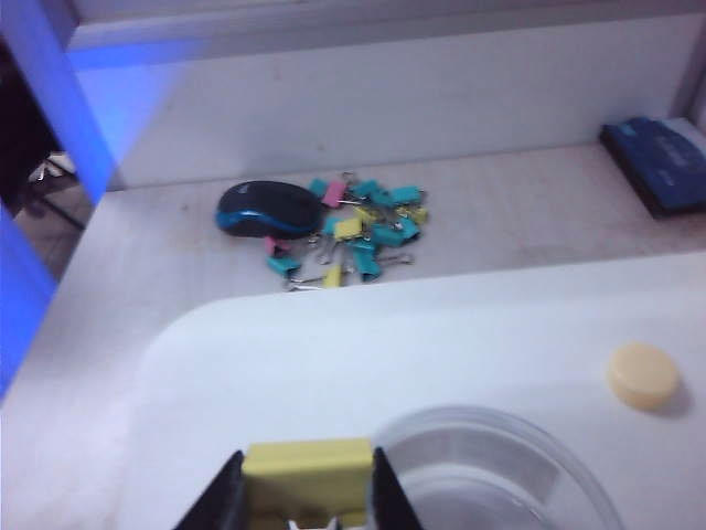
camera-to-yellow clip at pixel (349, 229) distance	435 mm
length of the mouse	94 mm
